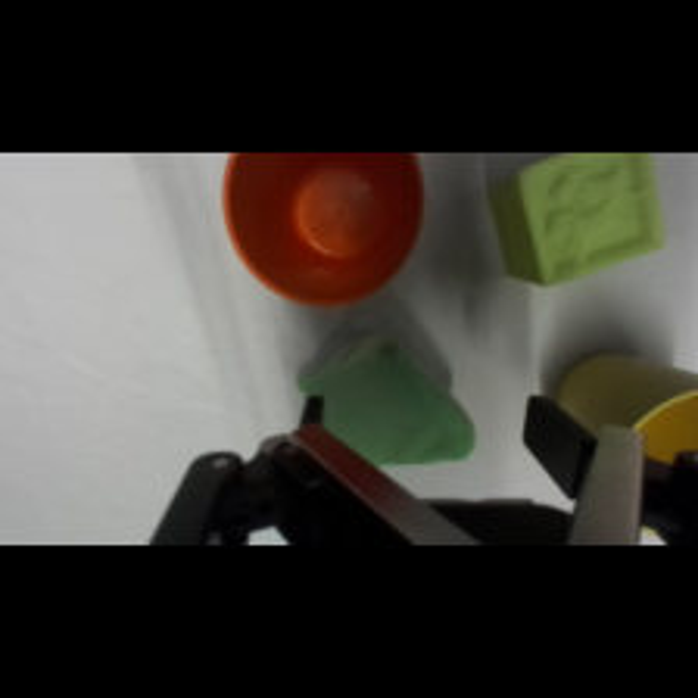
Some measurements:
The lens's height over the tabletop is 9.4 in.
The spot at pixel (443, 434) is 2.3 in above the tabletop.
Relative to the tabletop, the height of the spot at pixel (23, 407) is 0.0 in.
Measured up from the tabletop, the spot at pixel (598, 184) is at 1.9 in.
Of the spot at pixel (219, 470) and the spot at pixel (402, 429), the spot at pixel (219, 470) is higher.
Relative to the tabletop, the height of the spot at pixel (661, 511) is 5.9 in.
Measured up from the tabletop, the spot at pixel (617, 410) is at 2.5 in.
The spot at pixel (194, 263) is 0.0 in above the tabletop.
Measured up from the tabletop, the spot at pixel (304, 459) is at 5.9 in.
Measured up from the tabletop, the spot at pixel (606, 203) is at 2.0 in.
